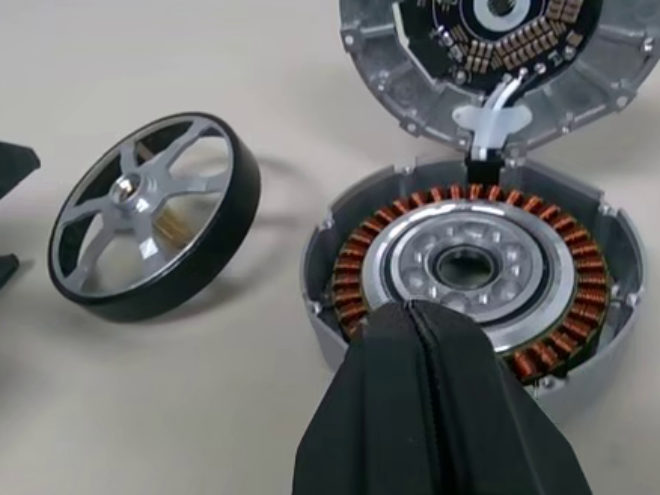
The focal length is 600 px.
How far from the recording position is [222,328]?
19.7 cm

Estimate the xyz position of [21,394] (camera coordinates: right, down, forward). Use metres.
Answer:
(-0.100, 0.048, 0.192)

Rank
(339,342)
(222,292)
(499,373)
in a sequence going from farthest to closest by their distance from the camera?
(222,292)
(339,342)
(499,373)

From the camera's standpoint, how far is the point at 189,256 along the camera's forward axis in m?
0.183

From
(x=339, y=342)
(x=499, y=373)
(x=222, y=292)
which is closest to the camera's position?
(x=499, y=373)

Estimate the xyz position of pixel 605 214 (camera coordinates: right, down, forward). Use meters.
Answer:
(0.078, -0.009, 0.168)

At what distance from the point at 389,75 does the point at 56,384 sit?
0.474 ft

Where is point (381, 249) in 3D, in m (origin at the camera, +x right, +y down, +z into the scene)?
(0.015, 0.001, 0.177)

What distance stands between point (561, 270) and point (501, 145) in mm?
47

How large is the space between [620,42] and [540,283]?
0.228 ft

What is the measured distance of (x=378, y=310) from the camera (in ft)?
0.298

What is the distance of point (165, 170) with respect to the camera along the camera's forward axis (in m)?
0.206

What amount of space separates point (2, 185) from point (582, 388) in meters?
0.187

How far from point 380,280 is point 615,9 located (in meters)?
0.096

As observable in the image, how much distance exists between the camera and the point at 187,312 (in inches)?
8.04

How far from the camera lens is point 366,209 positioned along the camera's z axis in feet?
0.630

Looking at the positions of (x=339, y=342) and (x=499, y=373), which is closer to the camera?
(x=499, y=373)

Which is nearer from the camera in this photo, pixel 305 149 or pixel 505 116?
pixel 505 116

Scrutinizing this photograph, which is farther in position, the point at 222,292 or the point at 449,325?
the point at 222,292

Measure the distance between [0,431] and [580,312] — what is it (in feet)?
0.571

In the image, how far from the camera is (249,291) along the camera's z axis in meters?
0.206

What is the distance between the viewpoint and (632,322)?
0.141 m

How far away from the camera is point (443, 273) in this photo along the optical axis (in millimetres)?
168
